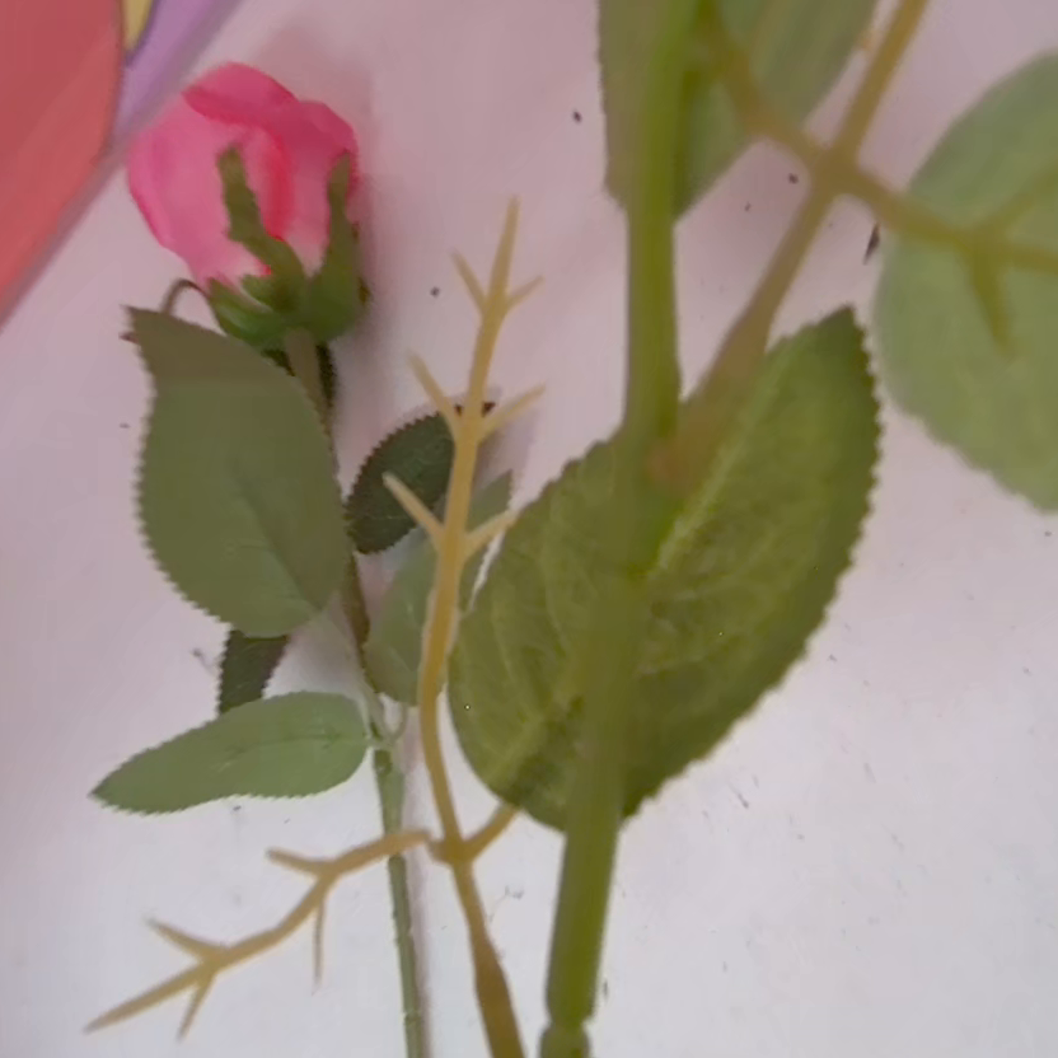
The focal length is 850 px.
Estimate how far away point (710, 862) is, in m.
0.187
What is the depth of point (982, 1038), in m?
0.163
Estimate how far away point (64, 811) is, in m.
0.272
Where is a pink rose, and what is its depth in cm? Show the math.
Position in the image: (285, 135)
Edge pixels: (174, 103), (324, 254)
Size in pixels = √((324 - 174)² + (254 - 103)²) = 213 px
Real size ≈ 4.9 cm
Depth = focal length · real size / size in pixels = 850 · 4.9 / 213 = 19.6 cm
